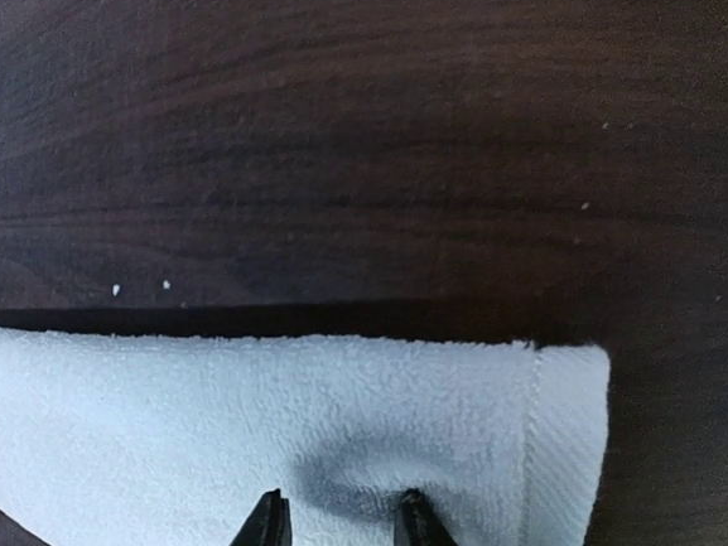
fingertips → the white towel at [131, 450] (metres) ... 0.08
